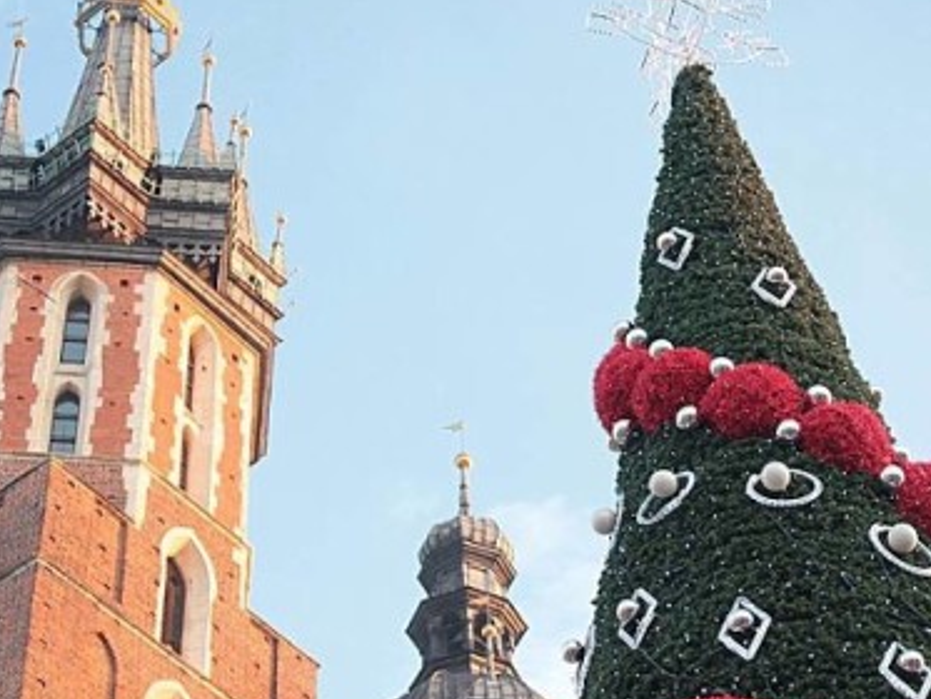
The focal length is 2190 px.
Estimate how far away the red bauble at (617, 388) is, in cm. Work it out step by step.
Opposite edges: (626, 345), (605, 431)
Actual size ≈ 36.9 cm
Size in the image = √((626 - 605)² + (431 - 345)²) = 89 px
Distance = focal length · actual size / size in the image = 2190 · 36.9 / 89 = 908.0 cm
